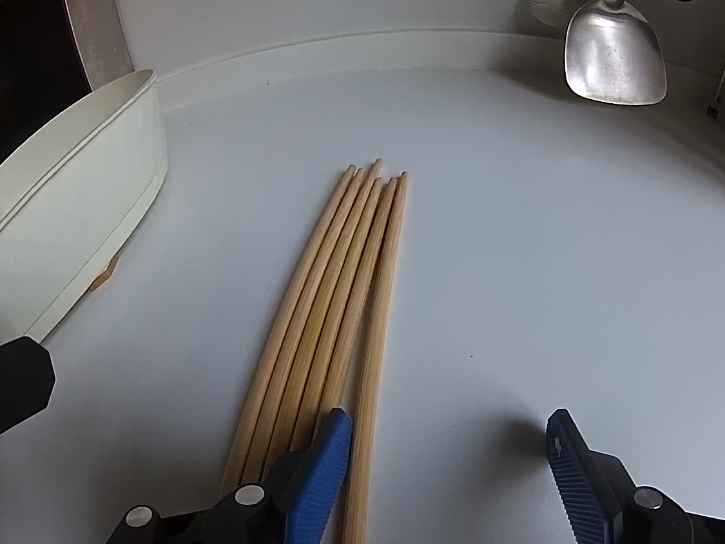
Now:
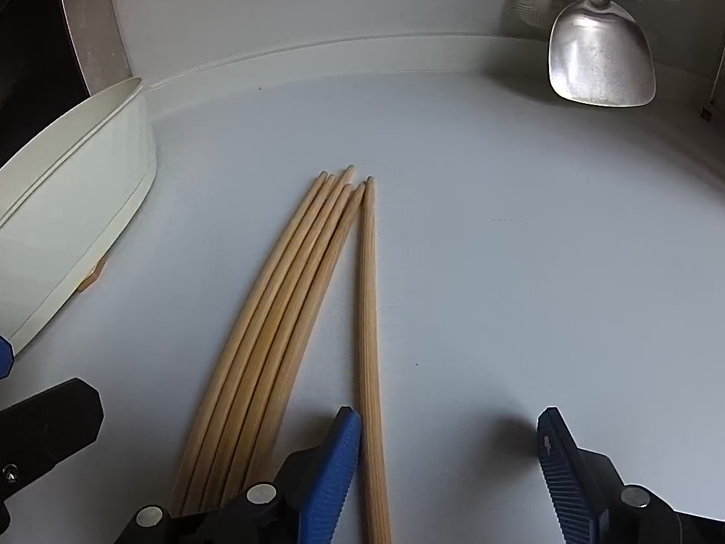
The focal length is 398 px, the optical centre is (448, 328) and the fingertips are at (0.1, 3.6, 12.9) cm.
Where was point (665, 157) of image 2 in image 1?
[678, 155]
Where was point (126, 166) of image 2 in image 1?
[141, 160]
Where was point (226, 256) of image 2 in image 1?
[246, 257]
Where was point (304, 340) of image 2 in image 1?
[352, 336]
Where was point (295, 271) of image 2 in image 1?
[335, 266]
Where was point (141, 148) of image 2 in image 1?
[155, 141]
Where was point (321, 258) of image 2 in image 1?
[361, 252]
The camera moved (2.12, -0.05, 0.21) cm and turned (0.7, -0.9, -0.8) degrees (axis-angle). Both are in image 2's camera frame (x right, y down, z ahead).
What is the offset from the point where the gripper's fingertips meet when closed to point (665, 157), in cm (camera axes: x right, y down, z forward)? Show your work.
In image 1: (678, 155)
Lens distortion: too large to triangulate
Estimated depth ≈ 24.1 cm
Right of the camera ≈ 16.0 cm
Down from the camera ≈ -12.6 cm
Offset = (right, down, depth) − fingertips = (16.0, -12.6, 24.1) − (0.1, 3.6, 12.9) = (15.9, -16.2, 11.2) cm
Between the fingers? no
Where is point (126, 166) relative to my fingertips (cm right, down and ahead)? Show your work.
In image 1: (141, 160)
Lens distortion: too large to triangulate
Estimated depth ≈ 17.1 cm
Right of the camera ≈ -20.1 cm
Down from the camera ≈ -10.1 cm
Offset = (right, down, depth) − fingertips = (-20.1, -10.1, 17.1) − (0.1, 3.6, 12.9) = (-20.2, -13.7, 4.2) cm
Between the fingers? no
